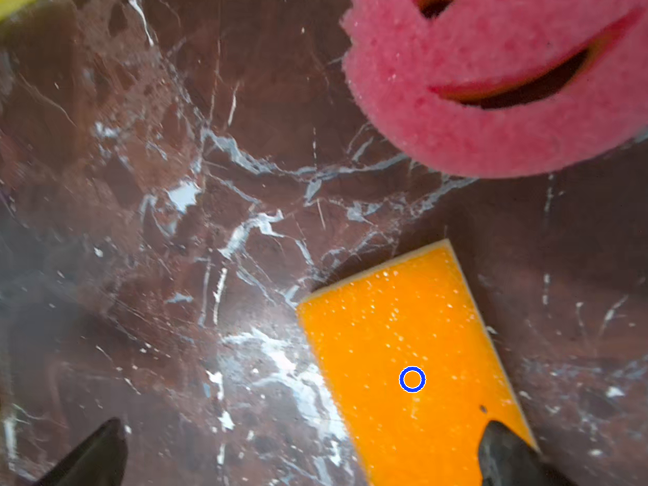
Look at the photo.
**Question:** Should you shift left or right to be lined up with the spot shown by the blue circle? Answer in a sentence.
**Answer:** That's right.

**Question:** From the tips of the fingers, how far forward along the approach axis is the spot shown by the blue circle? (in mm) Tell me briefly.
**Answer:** Something like 43 mm.

